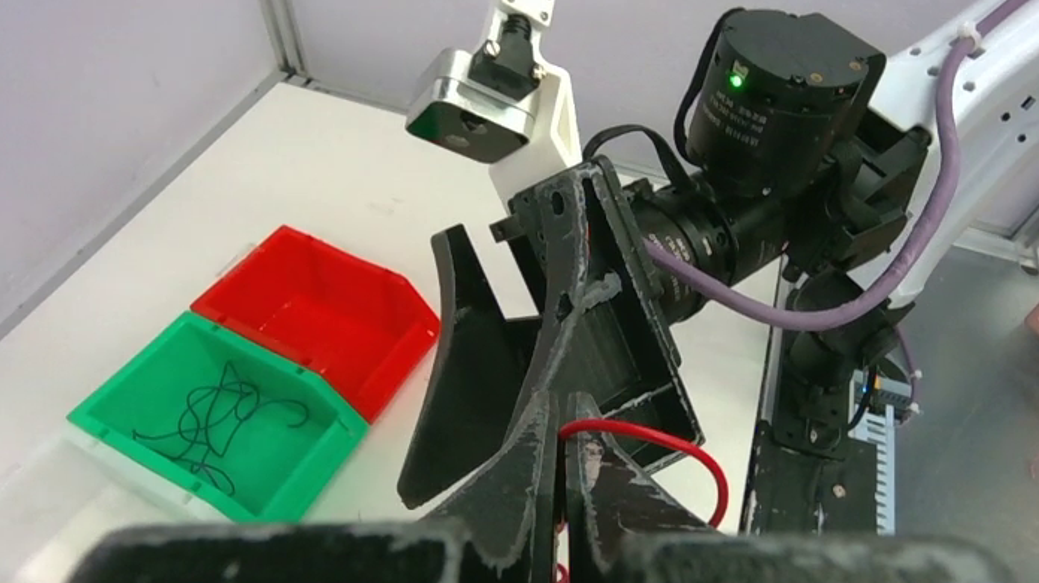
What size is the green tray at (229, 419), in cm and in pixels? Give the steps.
Physical size ≈ 18.4 cm
Edge pixels: (130, 361), (329, 480)
Apparent size = √((329 - 130)² + (480 - 361)²) = 232 px
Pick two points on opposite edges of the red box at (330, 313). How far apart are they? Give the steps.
Physical size ≈ 18.3 cm
Edge pixels: (243, 259), (414, 366)
Apparent size = √((414 - 243)² + (366 - 259)²) = 202 px
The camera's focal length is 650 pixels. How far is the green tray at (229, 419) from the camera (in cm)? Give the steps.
Distance = focal length · physical size / apparent size = 650 · 18.4 / 232 = 51.6 cm
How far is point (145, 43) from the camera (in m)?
0.70
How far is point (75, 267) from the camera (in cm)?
66.6
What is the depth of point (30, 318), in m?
0.62
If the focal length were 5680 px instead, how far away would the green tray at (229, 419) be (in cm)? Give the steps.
Distance = focal length · physical size / apparent size = 5680 · 18.4 / 232 = 450.5 cm
